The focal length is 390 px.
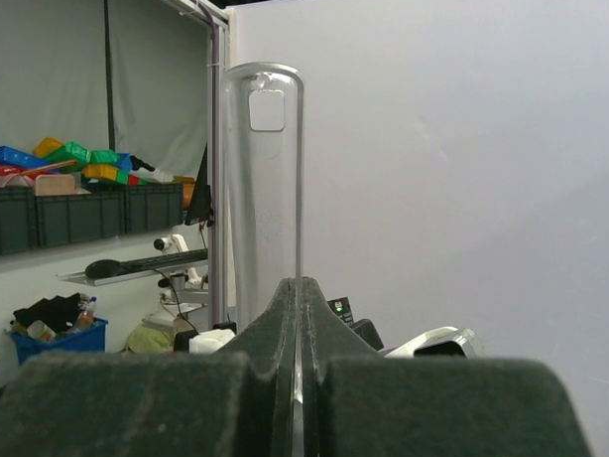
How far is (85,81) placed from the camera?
263.0 centimetres

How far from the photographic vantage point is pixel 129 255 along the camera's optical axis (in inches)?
107.91

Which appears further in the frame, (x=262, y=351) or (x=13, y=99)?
(x=13, y=99)

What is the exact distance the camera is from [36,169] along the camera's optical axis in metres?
2.140

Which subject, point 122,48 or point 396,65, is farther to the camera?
point 122,48

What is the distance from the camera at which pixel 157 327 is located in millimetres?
1419

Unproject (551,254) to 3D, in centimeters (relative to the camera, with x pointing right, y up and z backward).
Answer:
(39.0, -4.2, -60.8)

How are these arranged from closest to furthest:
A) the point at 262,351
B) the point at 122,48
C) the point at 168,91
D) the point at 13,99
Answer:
1. the point at 262,351
2. the point at 13,99
3. the point at 122,48
4. the point at 168,91

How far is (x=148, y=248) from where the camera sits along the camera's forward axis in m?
2.888

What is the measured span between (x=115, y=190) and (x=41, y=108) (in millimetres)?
637

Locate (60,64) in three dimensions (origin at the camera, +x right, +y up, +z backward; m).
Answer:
(-1.547, 1.042, -2.468)

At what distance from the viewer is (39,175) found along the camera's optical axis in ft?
6.974

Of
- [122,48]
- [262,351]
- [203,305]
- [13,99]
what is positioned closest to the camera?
[262,351]

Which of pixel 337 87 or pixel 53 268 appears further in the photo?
pixel 53 268

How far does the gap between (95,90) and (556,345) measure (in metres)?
3.019

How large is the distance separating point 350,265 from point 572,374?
1.314ft

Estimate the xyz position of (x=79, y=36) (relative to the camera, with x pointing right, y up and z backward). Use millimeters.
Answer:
(-1485, 1268, -2572)

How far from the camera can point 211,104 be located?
761 mm

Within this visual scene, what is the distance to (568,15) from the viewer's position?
0.566m

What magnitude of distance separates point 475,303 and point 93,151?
2.504 meters

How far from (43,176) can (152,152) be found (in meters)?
1.208

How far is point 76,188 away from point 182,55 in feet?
5.772

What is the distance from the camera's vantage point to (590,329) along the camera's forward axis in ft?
1.968
